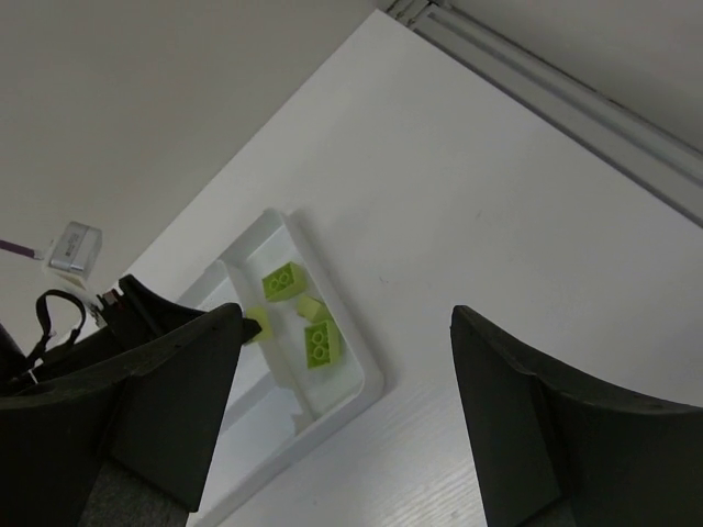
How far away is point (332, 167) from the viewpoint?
22.11 inches

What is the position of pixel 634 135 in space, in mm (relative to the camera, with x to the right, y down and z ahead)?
(251, -115, 393)

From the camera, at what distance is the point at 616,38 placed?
36.8cm

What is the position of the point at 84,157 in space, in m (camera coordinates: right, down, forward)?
(-0.371, -0.138, 0.570)

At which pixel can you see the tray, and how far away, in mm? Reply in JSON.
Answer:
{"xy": [368, 384], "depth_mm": 403}

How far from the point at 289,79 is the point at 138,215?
12.43 inches

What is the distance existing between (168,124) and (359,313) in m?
0.386

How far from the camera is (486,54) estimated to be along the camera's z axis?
0.510 metres

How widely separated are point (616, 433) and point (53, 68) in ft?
2.048

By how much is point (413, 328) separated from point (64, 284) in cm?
30.3

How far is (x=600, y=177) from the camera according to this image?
0.386 meters

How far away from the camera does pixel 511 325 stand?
1.254 feet

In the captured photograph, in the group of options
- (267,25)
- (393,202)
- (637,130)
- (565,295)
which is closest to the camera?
(565,295)

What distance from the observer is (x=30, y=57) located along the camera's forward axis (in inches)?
18.38

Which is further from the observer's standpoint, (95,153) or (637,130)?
(95,153)

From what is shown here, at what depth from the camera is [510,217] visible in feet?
1.366

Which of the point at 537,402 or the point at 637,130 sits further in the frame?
the point at 637,130

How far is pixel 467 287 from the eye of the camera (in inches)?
16.33
